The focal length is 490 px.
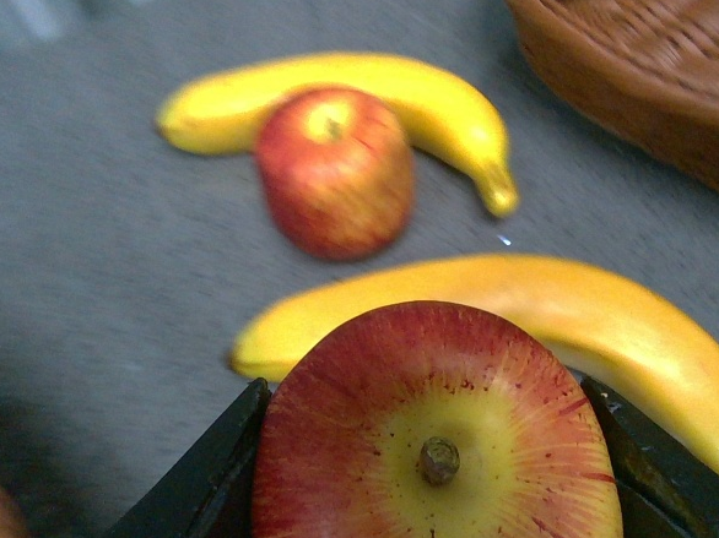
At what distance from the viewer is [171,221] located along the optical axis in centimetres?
26.1

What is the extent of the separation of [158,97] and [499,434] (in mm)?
322

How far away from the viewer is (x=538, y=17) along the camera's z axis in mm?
239

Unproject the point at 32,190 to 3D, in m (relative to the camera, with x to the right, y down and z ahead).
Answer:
(-0.187, -0.045, 0.283)

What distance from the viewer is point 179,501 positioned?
0.065 m

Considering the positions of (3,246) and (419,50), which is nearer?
(3,246)

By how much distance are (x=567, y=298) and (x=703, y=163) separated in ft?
0.403

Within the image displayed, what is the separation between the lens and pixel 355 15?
361mm

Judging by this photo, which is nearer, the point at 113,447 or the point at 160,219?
the point at 113,447

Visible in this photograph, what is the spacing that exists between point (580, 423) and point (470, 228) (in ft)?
0.563

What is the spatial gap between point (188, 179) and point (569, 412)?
0.820ft

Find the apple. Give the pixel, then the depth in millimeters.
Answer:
[437, 447], 74 millimeters

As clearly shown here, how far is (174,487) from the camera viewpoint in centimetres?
6.7

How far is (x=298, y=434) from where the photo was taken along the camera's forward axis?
0.250 feet

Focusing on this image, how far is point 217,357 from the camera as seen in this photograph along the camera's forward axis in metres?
0.213

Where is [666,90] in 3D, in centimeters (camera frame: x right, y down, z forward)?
(12.8, -7.4, 20.1)

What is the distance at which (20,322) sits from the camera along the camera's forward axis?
0.229m

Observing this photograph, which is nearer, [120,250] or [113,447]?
[113,447]
